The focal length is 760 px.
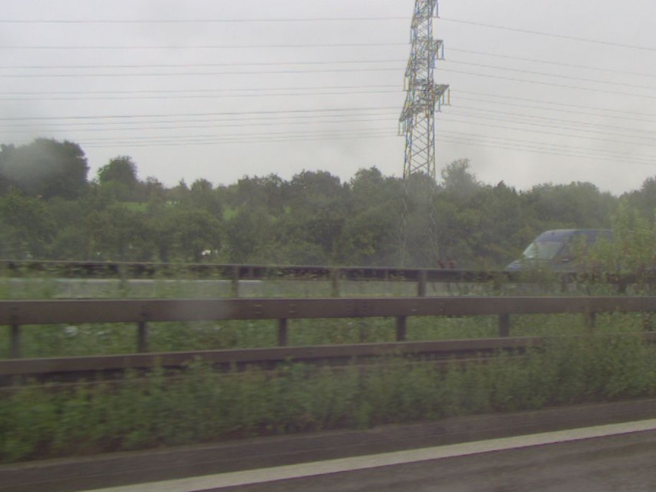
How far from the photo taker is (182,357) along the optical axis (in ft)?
20.6

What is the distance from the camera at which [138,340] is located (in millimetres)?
6588

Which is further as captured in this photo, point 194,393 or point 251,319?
point 251,319

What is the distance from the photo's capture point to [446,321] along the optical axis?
348 inches

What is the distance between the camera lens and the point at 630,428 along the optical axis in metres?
8.28

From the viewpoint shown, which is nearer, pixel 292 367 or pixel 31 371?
pixel 31 371

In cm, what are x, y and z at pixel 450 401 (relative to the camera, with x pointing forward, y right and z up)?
(727, 119, -145)

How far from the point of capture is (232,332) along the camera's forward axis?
7900 millimetres

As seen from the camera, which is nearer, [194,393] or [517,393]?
[194,393]

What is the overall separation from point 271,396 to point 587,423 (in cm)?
299

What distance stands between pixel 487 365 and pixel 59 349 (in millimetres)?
4097

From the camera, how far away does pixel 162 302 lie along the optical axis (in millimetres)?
6540

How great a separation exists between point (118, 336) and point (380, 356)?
2437mm

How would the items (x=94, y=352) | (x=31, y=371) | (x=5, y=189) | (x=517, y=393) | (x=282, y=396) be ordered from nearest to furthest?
1. (x=31, y=371)
2. (x=282, y=396)
3. (x=94, y=352)
4. (x=517, y=393)
5. (x=5, y=189)

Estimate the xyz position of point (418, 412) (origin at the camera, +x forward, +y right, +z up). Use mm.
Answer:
(7079, 863, -1512)

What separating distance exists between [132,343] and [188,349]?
60 centimetres

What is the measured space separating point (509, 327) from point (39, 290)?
5.17 m

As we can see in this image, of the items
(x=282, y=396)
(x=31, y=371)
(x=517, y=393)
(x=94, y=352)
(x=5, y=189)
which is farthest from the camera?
(x=5, y=189)

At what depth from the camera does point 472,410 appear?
7.27 metres

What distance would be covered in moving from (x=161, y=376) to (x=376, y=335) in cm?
259

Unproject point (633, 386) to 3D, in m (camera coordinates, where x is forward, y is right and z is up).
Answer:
(8.28, 3.44, -1.52)

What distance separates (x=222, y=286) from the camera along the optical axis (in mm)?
7860

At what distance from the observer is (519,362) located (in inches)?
301
